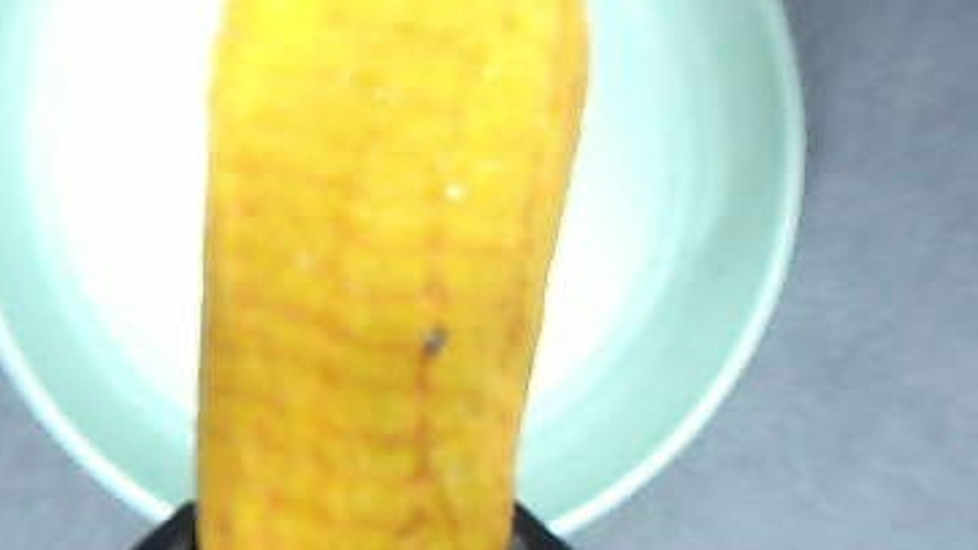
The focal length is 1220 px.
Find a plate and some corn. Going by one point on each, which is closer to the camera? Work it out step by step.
Plate: at (77, 112), depth ≈ 31.0 cm
Corn: at (402, 39), depth ≈ 10.0 cm
Depths: 10.0 < 31.0
Closer: corn
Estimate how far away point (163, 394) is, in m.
0.32
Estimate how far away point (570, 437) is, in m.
0.32
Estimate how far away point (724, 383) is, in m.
0.30
